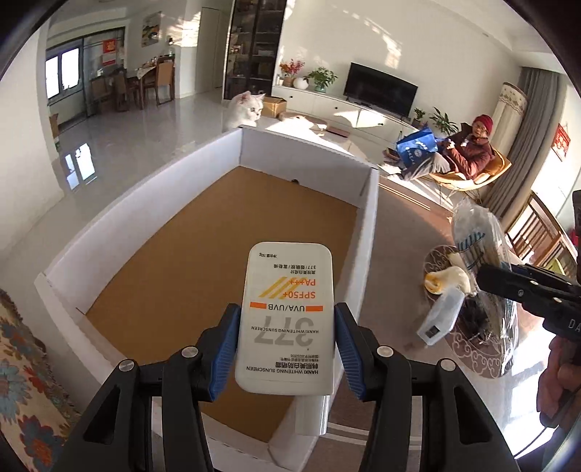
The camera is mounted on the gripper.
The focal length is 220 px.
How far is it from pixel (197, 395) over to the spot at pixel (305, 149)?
They're about 0.445 metres apart.
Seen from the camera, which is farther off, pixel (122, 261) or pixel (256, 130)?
Pixel (256, 130) is farther.
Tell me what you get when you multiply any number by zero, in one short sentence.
Any number multiplied by zero is zero.
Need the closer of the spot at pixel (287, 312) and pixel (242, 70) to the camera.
The spot at pixel (287, 312) is the nearer one.
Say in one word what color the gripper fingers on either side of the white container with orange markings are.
Black
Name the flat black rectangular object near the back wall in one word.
Television
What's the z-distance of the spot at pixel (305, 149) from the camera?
Roughly 0.420 metres from the viewpoint.
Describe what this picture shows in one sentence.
A black gripper holds a white container with orange markings over a large open white bin with a brown bottom, in a bright living room.
